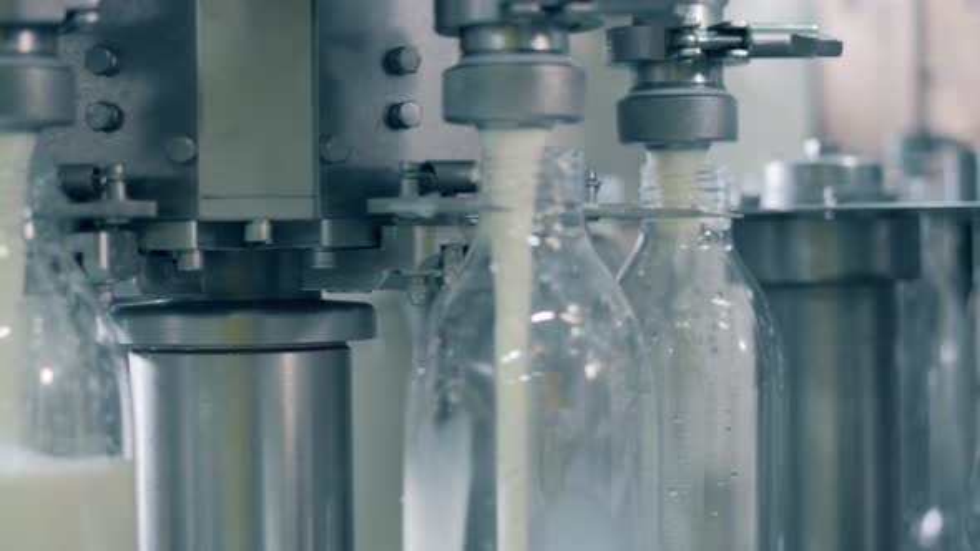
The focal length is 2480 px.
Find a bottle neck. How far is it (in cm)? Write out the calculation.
Position in the image: (529, 186)
Edges: (489, 130), (570, 234)
Size in pixels = sqrt((570 - 489)^2 + (234 - 130)^2) = 132 px
Real size ≈ 5.0 cm
Distance = focal length * real size / size in pixels = 2480 * 5.0 / 132 = 93.9 cm
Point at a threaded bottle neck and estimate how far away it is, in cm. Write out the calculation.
Position in the image: (683, 181)
Edges: (641, 173), (726, 191)
Size in pixels = sqrt((726 - 641)^2 + (191 - 173)^2) = 87 px
Real size ≈ 3.7 cm
Distance = focal length * real size / size in pixels = 2480 * 3.7 / 87 = 105.5 cm
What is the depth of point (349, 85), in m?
0.988
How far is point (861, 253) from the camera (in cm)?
119.2
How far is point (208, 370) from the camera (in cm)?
98.6
